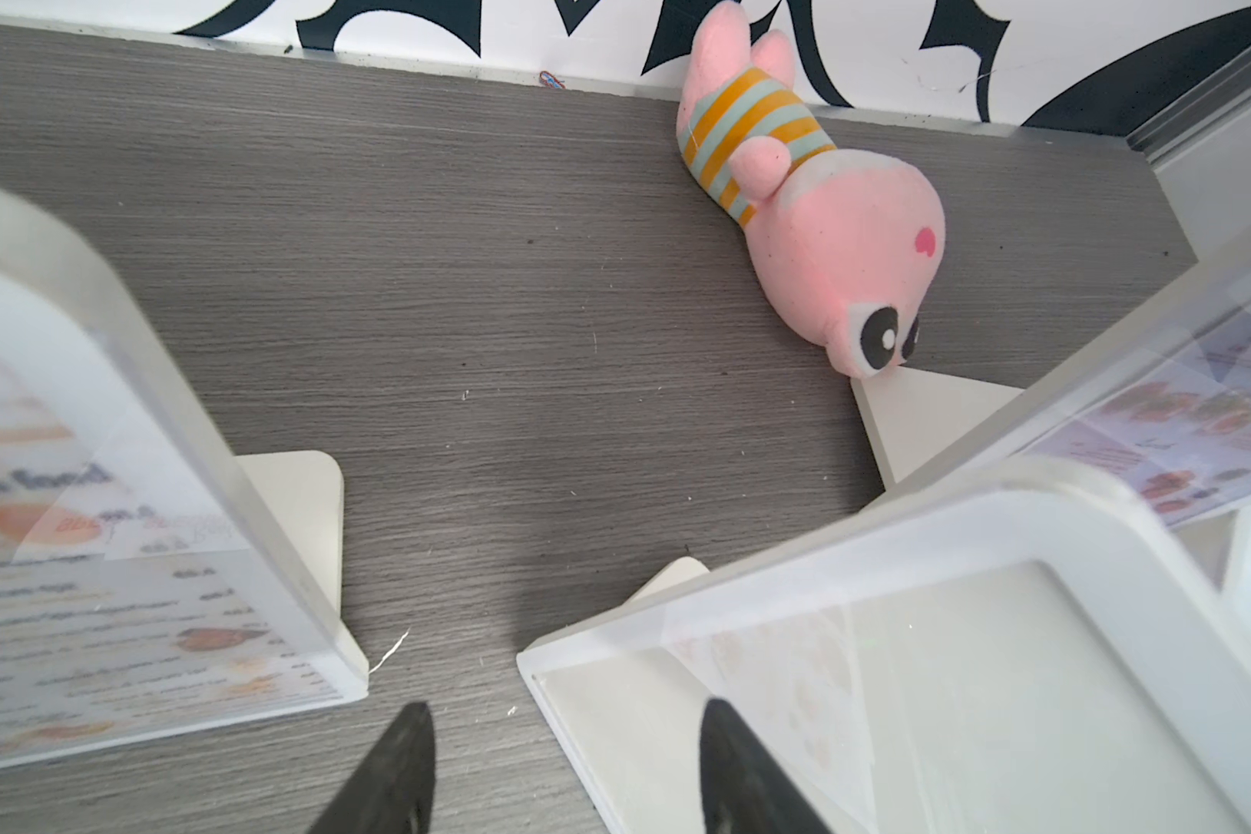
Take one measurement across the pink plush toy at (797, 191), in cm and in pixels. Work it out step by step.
True size ≈ 18.3 cm
Edges: (685, 77), (917, 312)
Apparent size = √((917 - 685)² + (312 - 77)²) = 330 px
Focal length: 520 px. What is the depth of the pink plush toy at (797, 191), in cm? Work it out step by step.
Distance = focal length · true size / apparent size = 520 · 18.3 / 330 = 28.8 cm
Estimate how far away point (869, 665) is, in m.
0.097
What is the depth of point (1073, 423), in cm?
21.3
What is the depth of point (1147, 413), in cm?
20.7
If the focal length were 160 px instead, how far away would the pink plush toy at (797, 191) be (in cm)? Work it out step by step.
Distance = focal length · true size / apparent size = 160 · 18.3 / 330 = 8.9 cm
